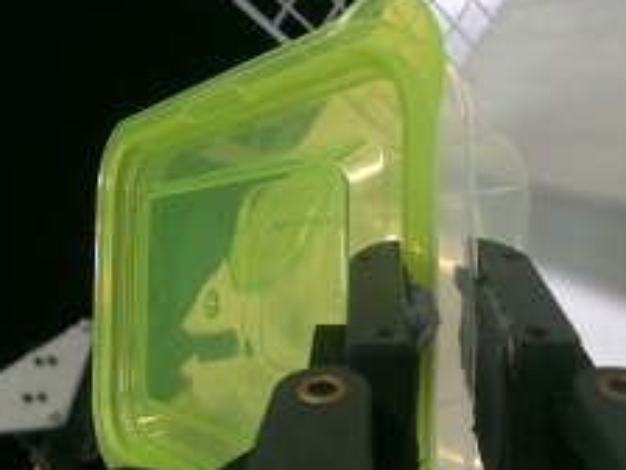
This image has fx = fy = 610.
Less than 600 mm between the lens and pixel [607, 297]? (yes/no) yes
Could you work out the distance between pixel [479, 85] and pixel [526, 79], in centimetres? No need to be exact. ~4 cm
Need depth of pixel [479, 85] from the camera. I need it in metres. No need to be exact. It's roughly 0.40 m from the lens.
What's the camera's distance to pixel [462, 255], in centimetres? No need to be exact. Somewhere near 10 cm.
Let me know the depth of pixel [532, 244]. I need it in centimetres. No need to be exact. I'd say 31 cm.
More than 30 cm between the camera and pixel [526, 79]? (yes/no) yes
